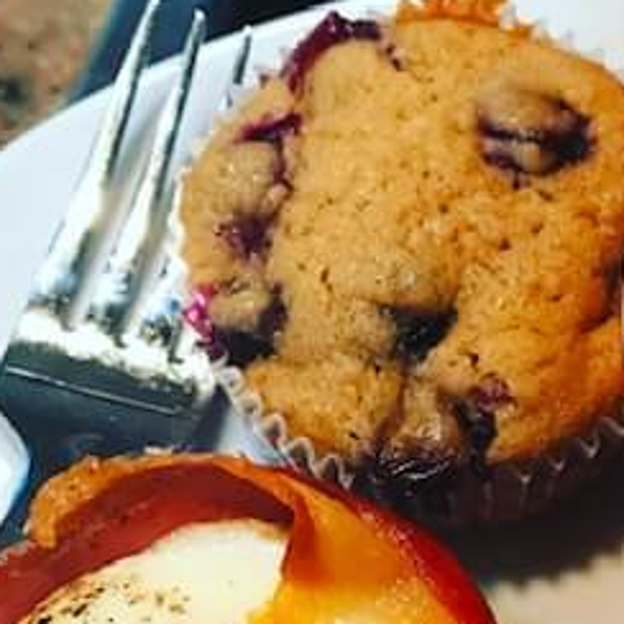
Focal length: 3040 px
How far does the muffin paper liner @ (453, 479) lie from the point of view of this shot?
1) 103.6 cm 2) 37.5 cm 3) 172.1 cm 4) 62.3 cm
2

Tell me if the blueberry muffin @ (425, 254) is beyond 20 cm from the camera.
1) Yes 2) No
1

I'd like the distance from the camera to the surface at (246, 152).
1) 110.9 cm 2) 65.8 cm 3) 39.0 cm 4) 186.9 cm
3

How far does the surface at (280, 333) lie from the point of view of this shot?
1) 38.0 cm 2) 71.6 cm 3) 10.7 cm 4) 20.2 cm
1

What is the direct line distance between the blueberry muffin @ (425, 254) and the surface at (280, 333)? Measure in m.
0.021 m

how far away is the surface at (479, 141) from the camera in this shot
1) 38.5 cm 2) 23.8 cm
1

